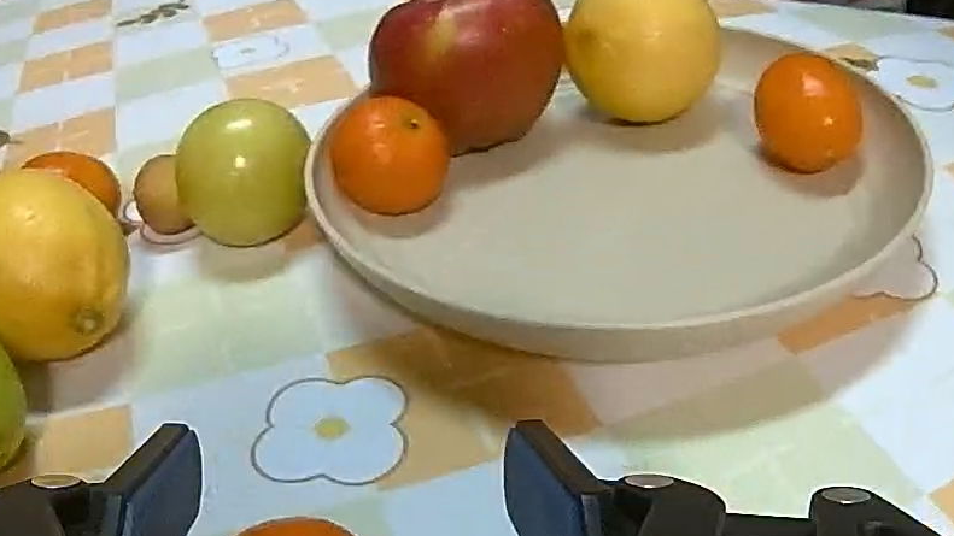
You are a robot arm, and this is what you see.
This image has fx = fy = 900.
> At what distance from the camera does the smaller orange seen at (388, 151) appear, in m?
Roughly 0.273 meters
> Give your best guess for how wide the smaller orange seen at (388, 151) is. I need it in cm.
Roughly 3.7 centimeters
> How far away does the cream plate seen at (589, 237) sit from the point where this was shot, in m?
Roughly 0.263 meters
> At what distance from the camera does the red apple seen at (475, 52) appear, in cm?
Roughly 28.0 centimeters
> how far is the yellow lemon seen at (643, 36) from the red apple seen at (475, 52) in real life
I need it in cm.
Roughly 5.8 centimeters
